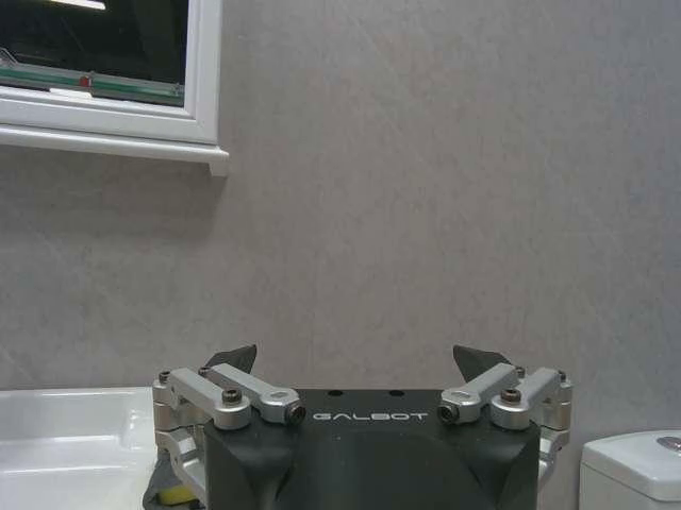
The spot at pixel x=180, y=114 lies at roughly 62 cm from the camera.
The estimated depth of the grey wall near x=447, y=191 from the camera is 85 cm.
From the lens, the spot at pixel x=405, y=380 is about 81 cm away.
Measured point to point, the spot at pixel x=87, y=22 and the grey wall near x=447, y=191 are 68 cm apart.
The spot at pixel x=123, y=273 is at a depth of 69 cm.
